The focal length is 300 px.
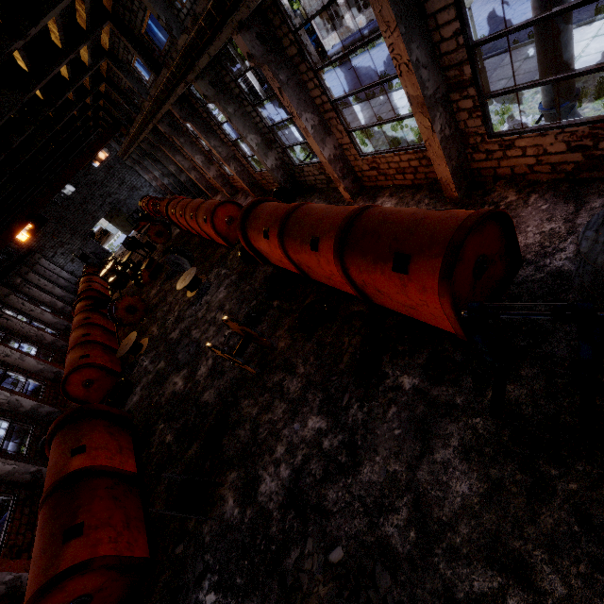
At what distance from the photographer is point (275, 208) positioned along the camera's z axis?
10867mm

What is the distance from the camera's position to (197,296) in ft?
51.3

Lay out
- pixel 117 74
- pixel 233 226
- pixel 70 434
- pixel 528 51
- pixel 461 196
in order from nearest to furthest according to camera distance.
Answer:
pixel 461 196, pixel 70 434, pixel 528 51, pixel 233 226, pixel 117 74

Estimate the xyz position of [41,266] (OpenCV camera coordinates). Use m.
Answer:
(-30.48, -4.15, 35.41)

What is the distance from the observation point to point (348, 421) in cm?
684

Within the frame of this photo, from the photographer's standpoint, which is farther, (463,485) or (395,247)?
(395,247)

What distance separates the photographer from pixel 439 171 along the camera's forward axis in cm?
807

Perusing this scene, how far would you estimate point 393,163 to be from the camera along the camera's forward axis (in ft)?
33.2

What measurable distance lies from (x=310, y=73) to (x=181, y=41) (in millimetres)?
4918

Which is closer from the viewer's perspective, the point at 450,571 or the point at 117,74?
the point at 450,571

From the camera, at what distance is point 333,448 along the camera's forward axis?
6664 mm

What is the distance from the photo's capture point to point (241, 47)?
8703mm

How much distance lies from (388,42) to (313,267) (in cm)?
544

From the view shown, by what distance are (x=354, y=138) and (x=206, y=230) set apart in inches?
418

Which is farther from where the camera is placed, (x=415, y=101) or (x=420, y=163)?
(x=420, y=163)

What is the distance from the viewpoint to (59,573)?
6578 millimetres

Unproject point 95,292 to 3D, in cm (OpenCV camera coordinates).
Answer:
(-1843, -89, 2698)

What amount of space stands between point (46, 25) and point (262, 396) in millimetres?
15972

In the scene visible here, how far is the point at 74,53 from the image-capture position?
42.8ft

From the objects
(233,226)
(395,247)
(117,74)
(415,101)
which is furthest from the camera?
(117,74)

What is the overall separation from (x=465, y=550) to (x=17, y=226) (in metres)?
33.8

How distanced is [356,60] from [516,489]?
31.9 metres

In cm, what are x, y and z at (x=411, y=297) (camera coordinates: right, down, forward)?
(230, -9, 631)
